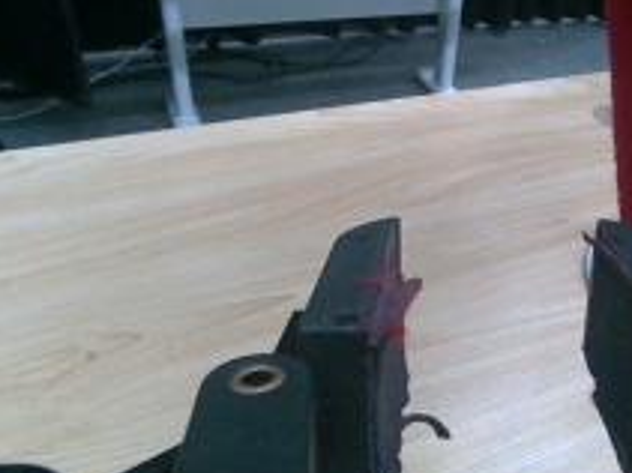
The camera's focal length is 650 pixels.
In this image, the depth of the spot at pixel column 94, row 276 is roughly 13.7 inches.
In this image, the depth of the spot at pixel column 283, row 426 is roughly 2.5 inches.
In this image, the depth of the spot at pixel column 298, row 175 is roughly 16.8 inches.
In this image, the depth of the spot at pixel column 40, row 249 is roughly 14.4 inches.
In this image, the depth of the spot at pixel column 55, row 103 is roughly 73.7 inches.
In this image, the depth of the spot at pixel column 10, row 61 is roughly 66.0 inches.
